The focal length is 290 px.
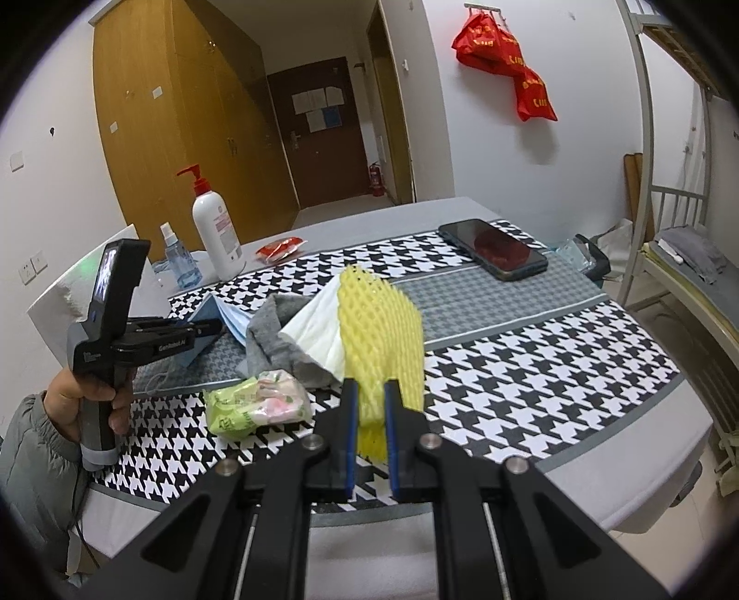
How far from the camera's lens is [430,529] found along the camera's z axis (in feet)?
0.39

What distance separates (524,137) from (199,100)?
1852 millimetres

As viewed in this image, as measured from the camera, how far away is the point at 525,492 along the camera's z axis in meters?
0.05

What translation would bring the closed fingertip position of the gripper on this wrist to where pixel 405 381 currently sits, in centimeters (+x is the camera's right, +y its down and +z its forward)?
(1.8, -0.1, 1.7)

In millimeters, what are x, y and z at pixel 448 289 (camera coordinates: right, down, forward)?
(83, -26, 292)

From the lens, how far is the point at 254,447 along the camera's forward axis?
17.9 cm

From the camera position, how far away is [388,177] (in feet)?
9.84

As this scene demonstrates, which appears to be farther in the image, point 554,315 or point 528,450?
point 554,315

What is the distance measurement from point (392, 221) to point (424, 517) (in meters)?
0.46

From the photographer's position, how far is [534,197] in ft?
4.15

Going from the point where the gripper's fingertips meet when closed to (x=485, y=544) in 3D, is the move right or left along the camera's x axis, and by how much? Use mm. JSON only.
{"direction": "right", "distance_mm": 22}

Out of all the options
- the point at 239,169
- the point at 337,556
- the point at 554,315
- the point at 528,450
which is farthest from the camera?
the point at 239,169

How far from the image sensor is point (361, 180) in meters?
3.59

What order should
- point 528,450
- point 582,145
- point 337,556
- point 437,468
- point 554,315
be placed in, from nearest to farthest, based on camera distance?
1. point 437,468
2. point 337,556
3. point 528,450
4. point 554,315
5. point 582,145

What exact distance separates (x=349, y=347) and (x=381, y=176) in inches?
148.18

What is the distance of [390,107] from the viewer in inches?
85.04

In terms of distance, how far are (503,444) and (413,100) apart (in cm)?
184.2

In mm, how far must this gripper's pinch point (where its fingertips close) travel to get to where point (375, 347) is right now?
21

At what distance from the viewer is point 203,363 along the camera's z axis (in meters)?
0.27

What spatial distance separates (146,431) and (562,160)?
1.87 meters

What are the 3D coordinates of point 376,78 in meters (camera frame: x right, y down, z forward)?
(0.060, -2.282, 2.036)

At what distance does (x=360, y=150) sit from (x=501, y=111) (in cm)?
274.9

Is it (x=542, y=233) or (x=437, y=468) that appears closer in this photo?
(x=437, y=468)

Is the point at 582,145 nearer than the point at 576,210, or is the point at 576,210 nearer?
the point at 582,145

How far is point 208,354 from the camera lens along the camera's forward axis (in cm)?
27.7

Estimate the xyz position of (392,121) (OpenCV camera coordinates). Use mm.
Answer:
(218, -1849, 2248)

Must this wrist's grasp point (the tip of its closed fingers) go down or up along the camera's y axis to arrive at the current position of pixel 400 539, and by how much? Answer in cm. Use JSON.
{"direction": "down", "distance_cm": 8.6}
